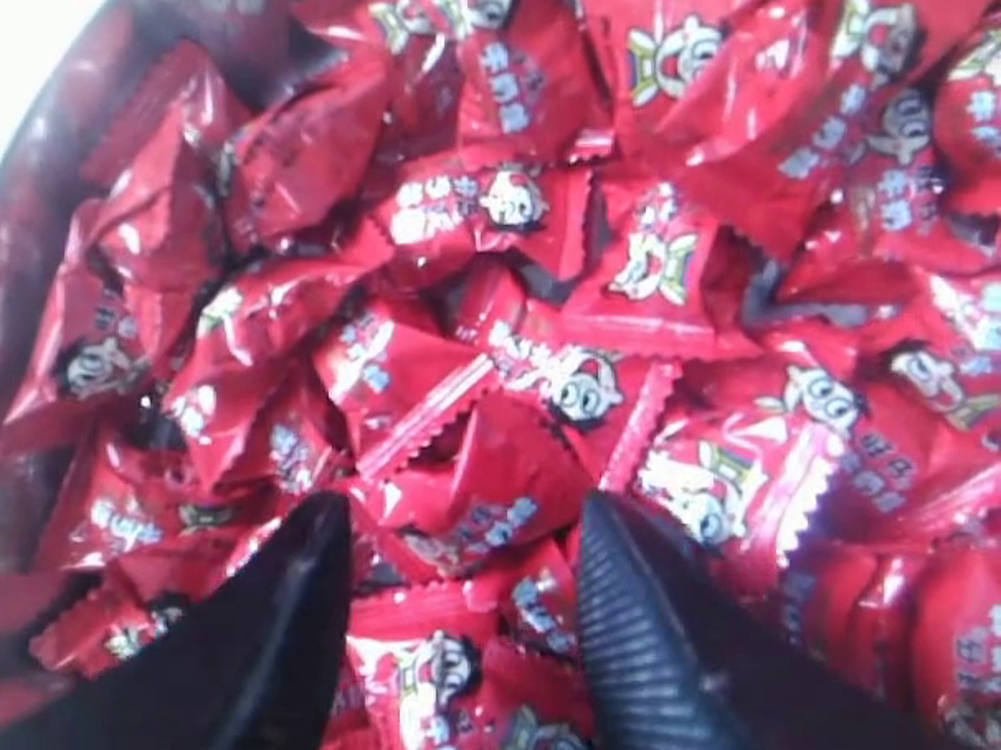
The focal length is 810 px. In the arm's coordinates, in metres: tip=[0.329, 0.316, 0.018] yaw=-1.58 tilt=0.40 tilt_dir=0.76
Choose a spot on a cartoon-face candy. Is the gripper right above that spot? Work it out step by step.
Cartoon-face candy: pixel (668, 63)
Spot straight below the gripper: (485, 524)
Offset right in the image ≈ 0.025 m
Offset up in the image ≈ 0.072 m
Image right, in the arm's axes = (cos(yaw), sin(yaw)) = (cos(-1.58), sin(-1.58)) = (-0.009, -1.000)
Image up, in the arm's axes = (-sin(yaw), cos(yaw)) = (1.000, -0.009)
Move = offset right × image right + offset up × image up = 0.025 × (-0.009, -1.000) + 0.072 × (1.000, -0.009) = (0.072, -0.026) m
Goal = tip + move = (0.329, 0.316) + (0.072, -0.026) = (0.401, 0.290) m
Length of the move = √(0.072² + (-0.026)²) = 0.077 m
Lined up (within 0.02 m)? 0.077 ≥ 0.02, so no
